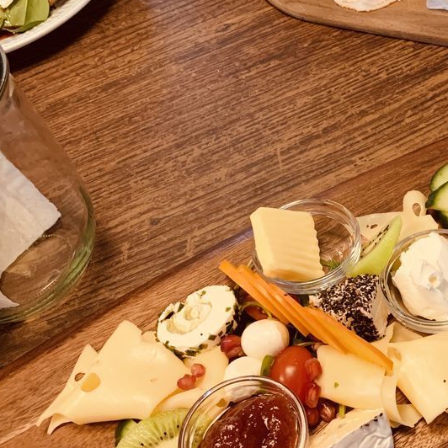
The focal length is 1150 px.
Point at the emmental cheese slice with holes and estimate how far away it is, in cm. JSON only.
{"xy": [120, 380], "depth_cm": 71.6}
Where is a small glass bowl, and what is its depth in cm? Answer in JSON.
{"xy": [209, 418], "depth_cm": 69.9}
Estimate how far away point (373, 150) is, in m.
0.866
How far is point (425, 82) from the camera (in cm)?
90.6
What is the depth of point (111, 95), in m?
0.950
